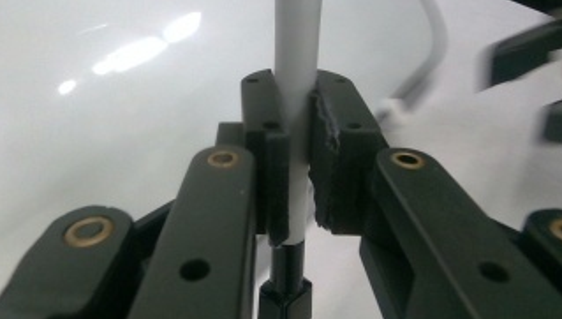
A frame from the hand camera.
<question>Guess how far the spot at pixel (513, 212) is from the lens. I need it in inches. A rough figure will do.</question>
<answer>Roughly 11 inches.</answer>
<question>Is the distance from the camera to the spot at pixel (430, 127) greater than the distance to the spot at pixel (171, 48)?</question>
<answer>Yes.</answer>
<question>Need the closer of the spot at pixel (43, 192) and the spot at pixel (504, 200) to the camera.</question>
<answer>The spot at pixel (43, 192).</answer>
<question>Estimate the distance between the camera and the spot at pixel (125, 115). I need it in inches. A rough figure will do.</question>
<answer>Roughly 7 inches.</answer>
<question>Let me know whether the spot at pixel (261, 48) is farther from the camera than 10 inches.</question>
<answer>No.</answer>
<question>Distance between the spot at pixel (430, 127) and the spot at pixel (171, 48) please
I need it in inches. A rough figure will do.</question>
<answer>Roughly 9 inches.</answer>
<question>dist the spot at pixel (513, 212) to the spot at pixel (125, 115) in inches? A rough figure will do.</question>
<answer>Roughly 10 inches.</answer>
